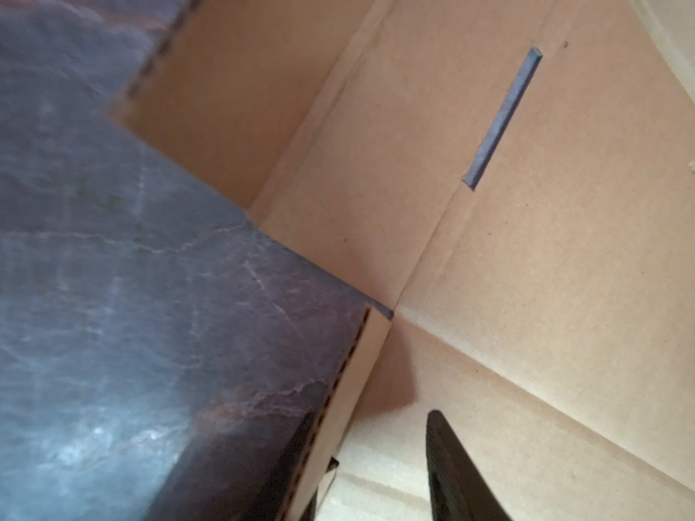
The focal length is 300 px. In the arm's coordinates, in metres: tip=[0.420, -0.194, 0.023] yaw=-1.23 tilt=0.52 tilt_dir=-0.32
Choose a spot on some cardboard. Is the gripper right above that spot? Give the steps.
Cardboard: at (587, 290)
Where the gripper would land: (365, 413)
Error right in the image ≈ 0.097 m
Error up in the image ≈ 0.035 m
Image right, in the arm's axes = (cos(yaw), sin(yaw)) = (cos(-1.23), sin(-1.23)) = (0.334, -0.942)
Image up, in the arm's axes = (-sin(yaw), cos(yaw)) = (0.942, 0.334)
Move = error right × image right + error up × image up = 0.097 × (0.334, -0.942) + 0.035 × (0.942, 0.334) = (0.065, -0.080) m
Target = tip + move = (0.420, -0.194) + (0.065, -0.080) = (0.485, -0.274) m
Distance to move = √(0.065² + (-0.080)²) = 0.103 m
Lined up (within 0.02 m)? 0.103 ≥ 0.02, so no
